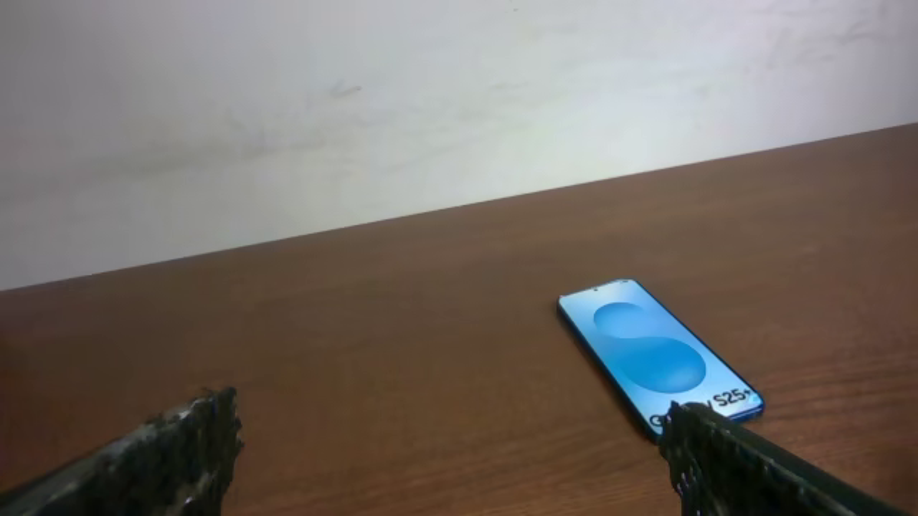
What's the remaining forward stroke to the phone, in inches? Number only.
7.1
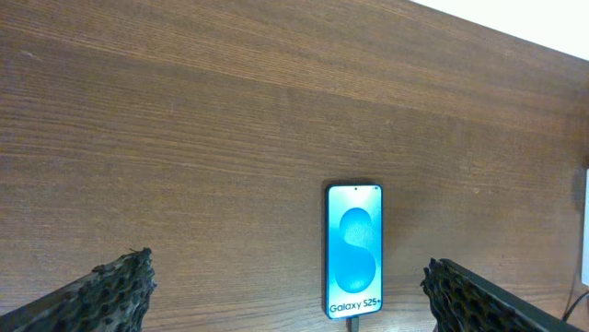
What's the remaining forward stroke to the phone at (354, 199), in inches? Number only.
9.2
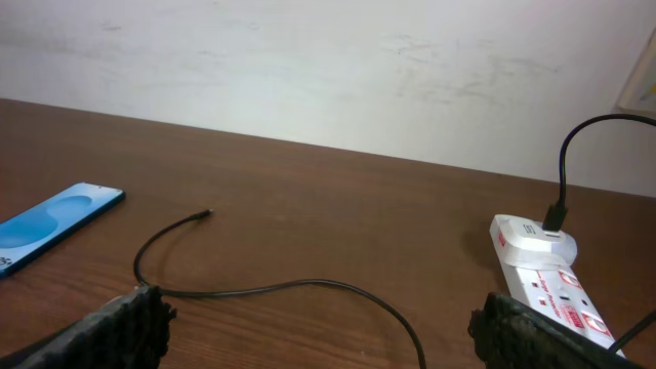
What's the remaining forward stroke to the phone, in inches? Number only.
9.2
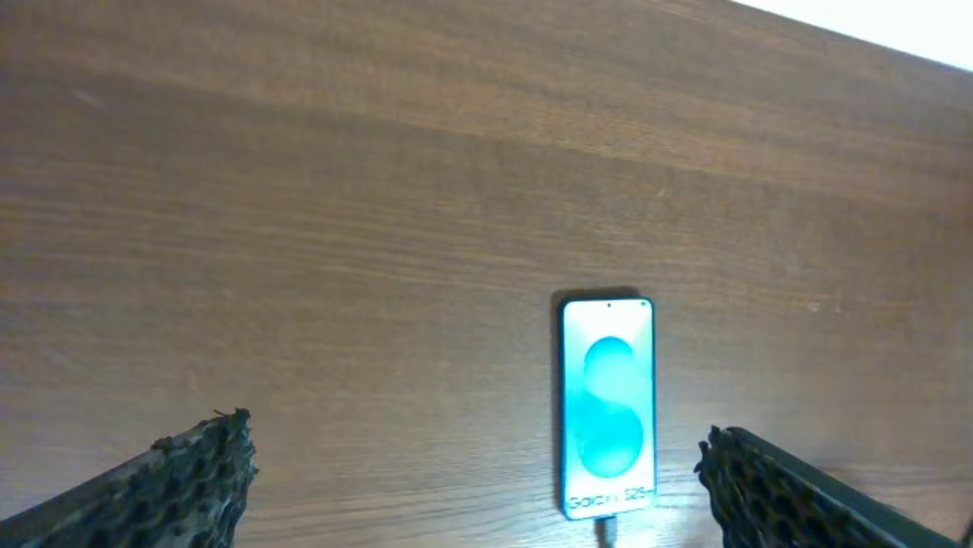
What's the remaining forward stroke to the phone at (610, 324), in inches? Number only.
9.2
